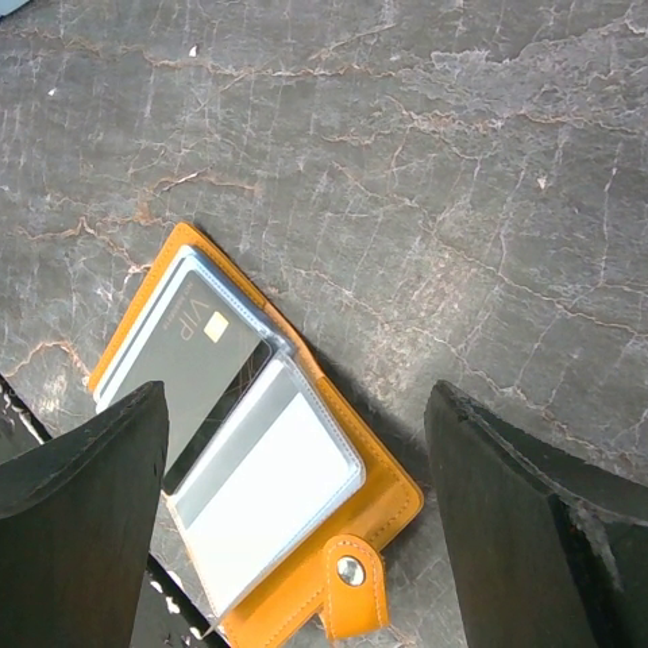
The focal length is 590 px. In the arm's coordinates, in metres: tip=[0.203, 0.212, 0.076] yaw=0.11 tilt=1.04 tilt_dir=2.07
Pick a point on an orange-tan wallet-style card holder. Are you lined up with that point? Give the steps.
Orange-tan wallet-style card holder: pixel (303, 590)
Where the gripper would land, going straight down: (402, 379)
Error right in the picture ≈ -0.029 m
Error up in the picture ≈ -0.075 m
Picture right, in the arm's axes = (cos(yaw), sin(yaw)) = (cos(0.11), sin(0.11)) = (0.994, 0.110)
Picture up, in the arm's axes = (-sin(yaw), cos(yaw)) = (-0.110, 0.994)
Move = error right × picture right + error up × picture up = -0.029 × (0.994, 0.110) + (-0.075) × (-0.110, 0.994) = (-0.021, -0.078) m
New position = tip + move = (0.203, 0.212) + (-0.021, -0.078) = (0.182, 0.134) m
Distance to move = √((-0.021)² + (-0.078)²) = 0.081 m
Lined up (within 0.02 m)? 0.081 ≥ 0.02, so no
